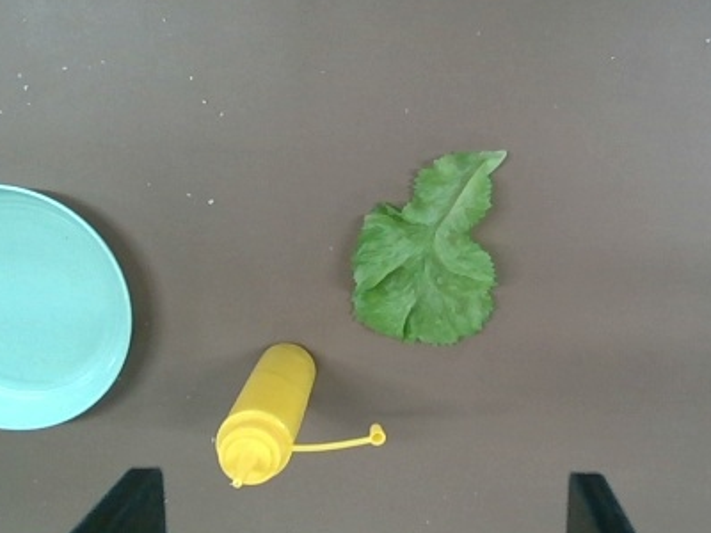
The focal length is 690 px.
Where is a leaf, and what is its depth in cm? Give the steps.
Position in the image: (423, 276)
Endpoints: (418, 340), (432, 163)
Size in pixels = sqrt((432 - 418)^2 + (340 - 163)^2) = 178 px
Real size: about 14.2 cm
Distance = focal length * real size / size in pixels = 690 * 14.2 / 178 = 55.0 cm
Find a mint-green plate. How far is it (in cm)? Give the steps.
Position in the image: (6, 315)
Endpoints: (4, 185), (4, 427)
Size in pixels = 427 - 185 = 242 px
Real size: about 19.7 cm
Distance = focal length * real size / size in pixels = 690 * 19.7 / 242 = 56.2 cm
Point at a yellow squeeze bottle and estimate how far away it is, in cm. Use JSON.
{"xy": [258, 432], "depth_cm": 41.9}
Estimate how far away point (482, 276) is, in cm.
53.2
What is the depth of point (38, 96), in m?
0.53
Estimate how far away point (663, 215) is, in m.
0.54
